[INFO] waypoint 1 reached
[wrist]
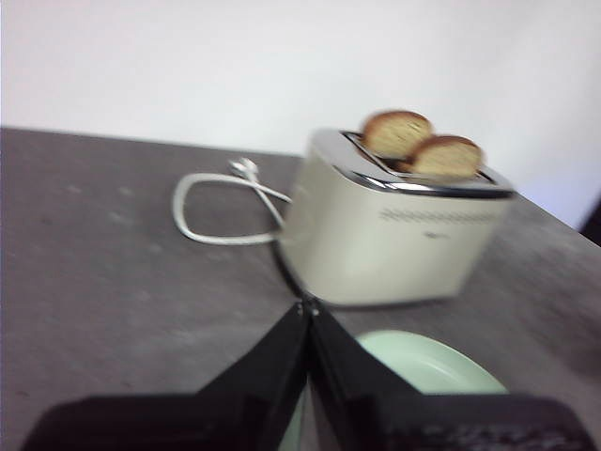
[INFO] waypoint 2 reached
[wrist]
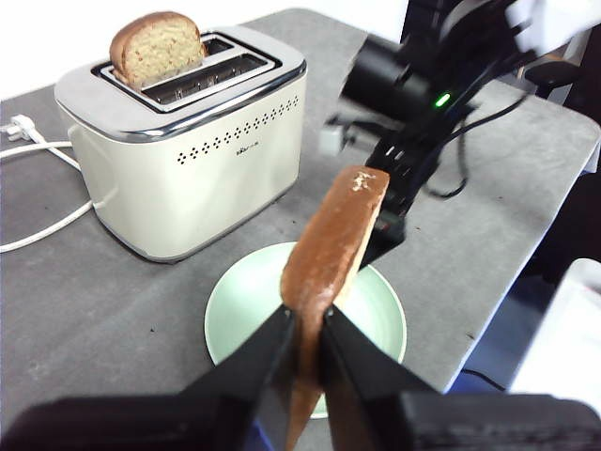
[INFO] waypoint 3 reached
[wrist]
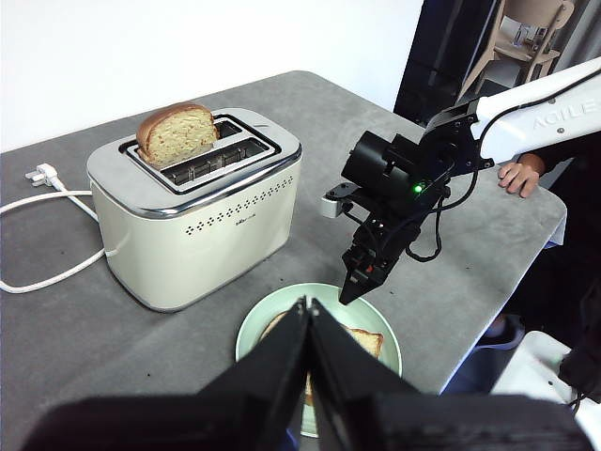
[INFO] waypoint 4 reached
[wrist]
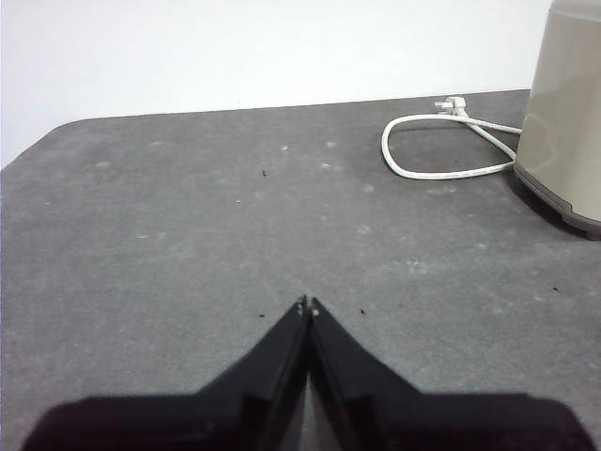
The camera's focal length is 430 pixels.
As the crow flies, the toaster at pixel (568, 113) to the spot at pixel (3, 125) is 79.4 cm.
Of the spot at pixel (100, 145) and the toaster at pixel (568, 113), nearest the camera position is the toaster at pixel (568, 113).
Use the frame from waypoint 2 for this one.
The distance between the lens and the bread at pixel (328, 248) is 12.6 cm.
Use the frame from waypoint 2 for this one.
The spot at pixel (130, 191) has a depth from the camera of 40.2 cm.
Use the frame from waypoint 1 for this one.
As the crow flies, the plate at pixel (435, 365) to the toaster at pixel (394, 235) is 14.8 cm.
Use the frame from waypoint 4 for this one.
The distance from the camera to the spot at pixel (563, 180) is 36.7 cm.
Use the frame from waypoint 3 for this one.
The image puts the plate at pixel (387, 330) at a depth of 56.0 cm.
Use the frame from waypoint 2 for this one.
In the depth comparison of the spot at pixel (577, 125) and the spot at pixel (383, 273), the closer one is the spot at pixel (383, 273).
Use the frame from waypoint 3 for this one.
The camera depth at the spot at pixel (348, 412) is 7.2 cm.
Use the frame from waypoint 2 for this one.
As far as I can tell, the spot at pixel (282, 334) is 10.5 cm from the camera.
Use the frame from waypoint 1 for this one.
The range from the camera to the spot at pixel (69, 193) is 56.4 cm.
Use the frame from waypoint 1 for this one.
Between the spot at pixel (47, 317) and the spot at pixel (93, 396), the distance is 9.9 cm.
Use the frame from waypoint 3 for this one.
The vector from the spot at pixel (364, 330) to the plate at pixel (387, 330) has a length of 3.1 cm.
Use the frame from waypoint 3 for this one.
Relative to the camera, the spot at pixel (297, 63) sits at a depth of 120.9 cm.
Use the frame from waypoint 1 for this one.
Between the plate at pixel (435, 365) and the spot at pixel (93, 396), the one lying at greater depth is the plate at pixel (435, 365).
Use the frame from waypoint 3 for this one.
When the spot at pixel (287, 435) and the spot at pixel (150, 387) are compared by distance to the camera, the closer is the spot at pixel (287, 435).
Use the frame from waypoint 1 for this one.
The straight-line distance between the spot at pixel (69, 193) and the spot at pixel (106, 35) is 26.5 cm.
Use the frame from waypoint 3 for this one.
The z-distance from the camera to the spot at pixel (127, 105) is 88.1 cm.
